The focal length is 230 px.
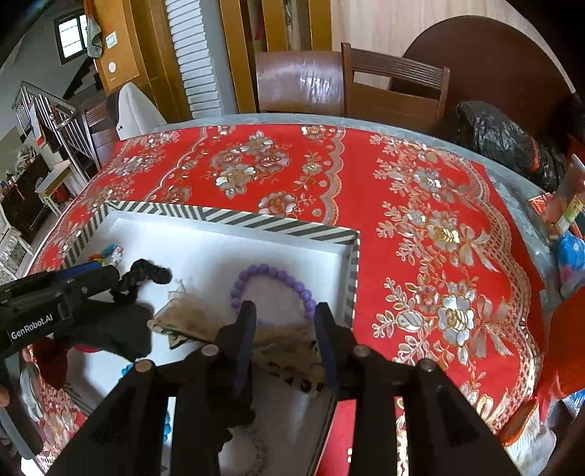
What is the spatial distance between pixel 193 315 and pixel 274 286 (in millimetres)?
73

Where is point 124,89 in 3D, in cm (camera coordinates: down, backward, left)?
(-63.6, -54.1, 62.8)

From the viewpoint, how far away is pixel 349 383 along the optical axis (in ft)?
0.221

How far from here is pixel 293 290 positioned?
0.186 m

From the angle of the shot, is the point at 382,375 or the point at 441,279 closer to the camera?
the point at 382,375

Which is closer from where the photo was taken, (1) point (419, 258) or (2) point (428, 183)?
(1) point (419, 258)

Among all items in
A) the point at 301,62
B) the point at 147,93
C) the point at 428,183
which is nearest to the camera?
the point at 428,183

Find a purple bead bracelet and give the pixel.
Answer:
(274, 282)

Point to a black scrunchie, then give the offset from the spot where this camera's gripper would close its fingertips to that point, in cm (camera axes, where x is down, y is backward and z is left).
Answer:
[144, 278], offset (-0.9, -6.2, 13.8)

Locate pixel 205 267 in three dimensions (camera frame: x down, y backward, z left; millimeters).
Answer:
(16, -204, 73)

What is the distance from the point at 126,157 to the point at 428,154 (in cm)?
63.8

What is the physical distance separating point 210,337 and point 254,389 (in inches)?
2.00

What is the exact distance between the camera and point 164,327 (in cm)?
13.8

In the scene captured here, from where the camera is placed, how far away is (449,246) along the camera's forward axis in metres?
0.199

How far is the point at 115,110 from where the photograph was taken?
0.611 metres

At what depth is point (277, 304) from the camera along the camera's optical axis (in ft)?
0.587

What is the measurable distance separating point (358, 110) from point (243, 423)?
2.695ft

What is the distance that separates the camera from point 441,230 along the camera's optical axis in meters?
0.212

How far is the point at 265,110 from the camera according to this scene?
79.8 centimetres
